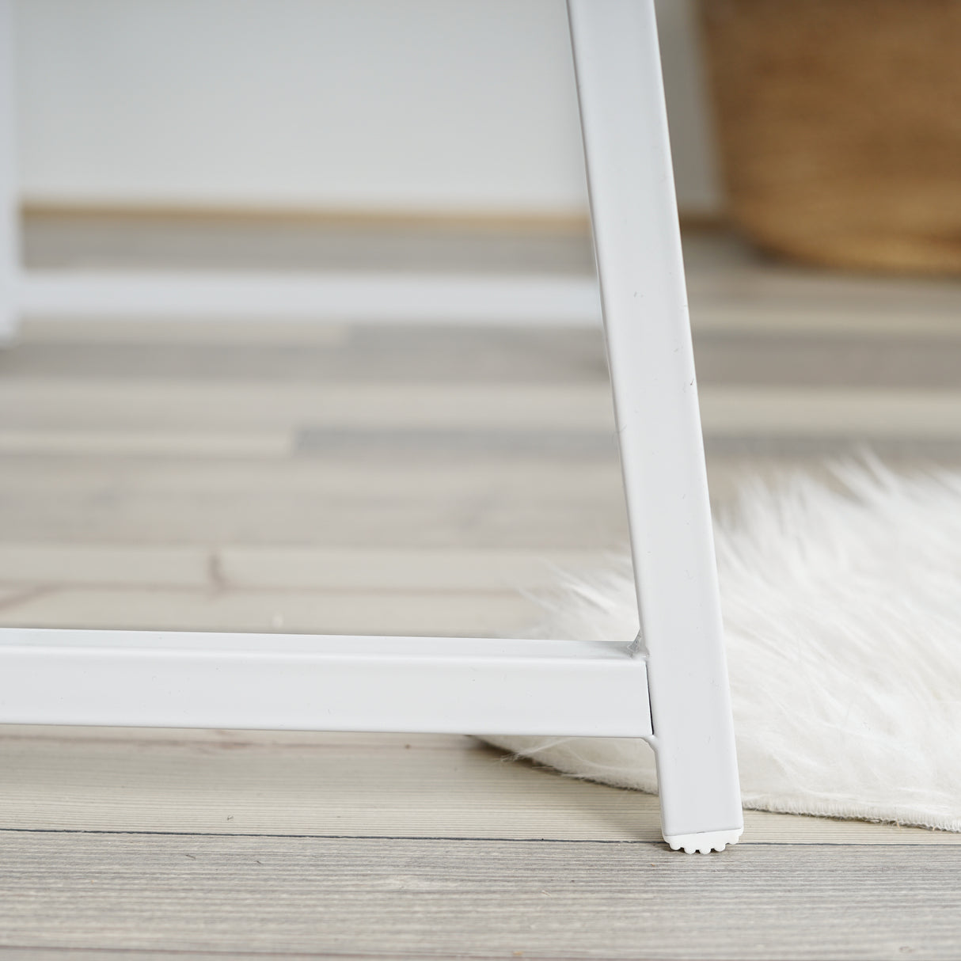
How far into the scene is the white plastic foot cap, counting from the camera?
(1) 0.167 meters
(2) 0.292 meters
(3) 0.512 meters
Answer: 3
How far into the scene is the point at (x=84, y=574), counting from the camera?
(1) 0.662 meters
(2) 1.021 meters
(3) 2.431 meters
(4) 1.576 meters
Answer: 1
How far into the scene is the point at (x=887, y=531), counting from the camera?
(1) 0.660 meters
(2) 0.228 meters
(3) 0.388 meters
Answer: 1
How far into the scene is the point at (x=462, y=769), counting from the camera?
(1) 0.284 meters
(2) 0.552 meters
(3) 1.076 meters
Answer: 2
